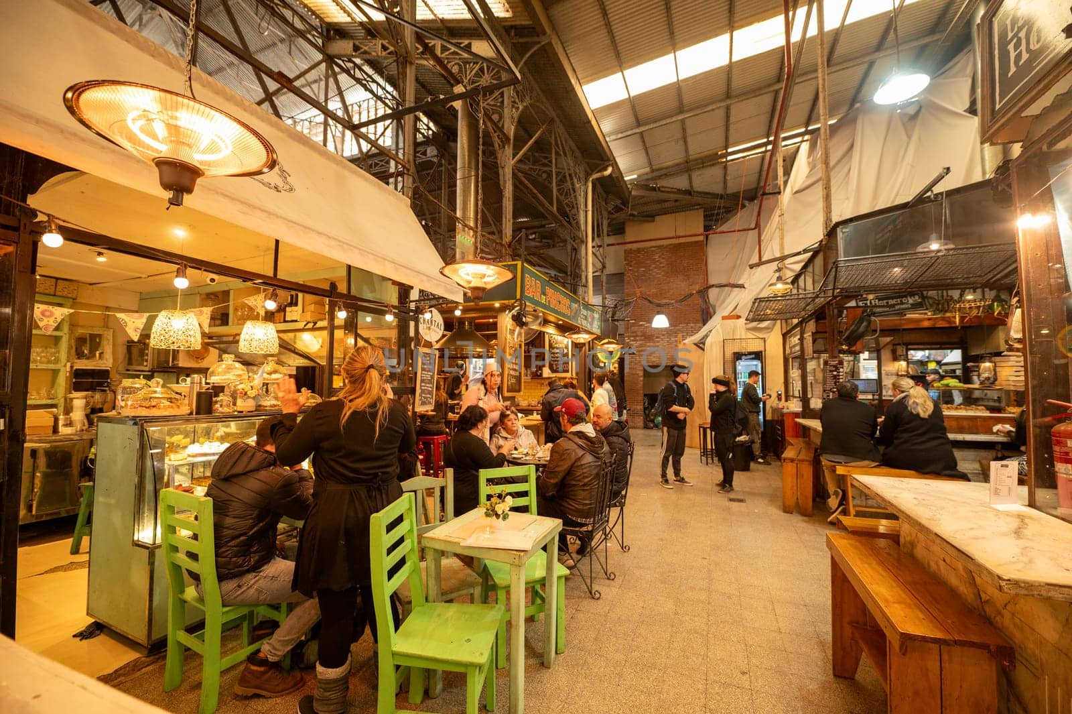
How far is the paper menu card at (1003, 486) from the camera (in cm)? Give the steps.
Opposite edges: (1003, 460), (1004, 505)
Real size ≈ 19.4 cm
Apparent size = √((1004 − 1003)² + (505 − 460)²) = 45 px
Focal length ≈ 430 px
Depth = focal length × real size ÷ apparent size = 430 × 19.4 ÷ 45 = 185.4 cm
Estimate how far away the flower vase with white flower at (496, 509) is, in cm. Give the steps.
Opposite edges: (492, 494), (492, 532)
Real size ≈ 22.3 cm
Apparent size = 532 − 494 = 38 px
Depth = focal length × real size ÷ apparent size = 430 × 22.3 ÷ 38 = 252.3 cm
